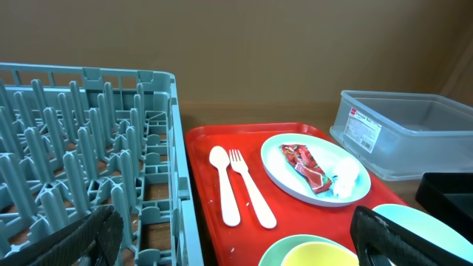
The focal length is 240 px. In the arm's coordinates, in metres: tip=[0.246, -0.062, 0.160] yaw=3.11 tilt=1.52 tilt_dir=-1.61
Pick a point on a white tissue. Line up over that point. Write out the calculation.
White tissue: at (346, 176)
Going straight down, the gripper lands: below the picture
Gap right in the picture ≈ 0.207 m
Gap up in the picture ≈ 0.249 m
Picture right, in the arm's axes = (cos(yaw), sin(yaw)) = (cos(3.11), sin(3.11)) = (-1.000, 0.032)
Picture up, in the arm's axes = (-sin(yaw), cos(yaw)) = (-0.032, -1.000)
Move = gap right × picture right + gap up × picture up = 0.207 × (-1.000, 0.032) + 0.249 × (-0.032, -1.000) = (-0.215, -0.242) m
New position = tip + move = (0.246, -0.062) + (-0.215, -0.242) = (0.031, -0.304) m
Distance to move = √((-0.215)² + (-0.242)²) = 0.324 m
Lined up already (within 0.02 m)? 0.324 ≥ 0.02, so no
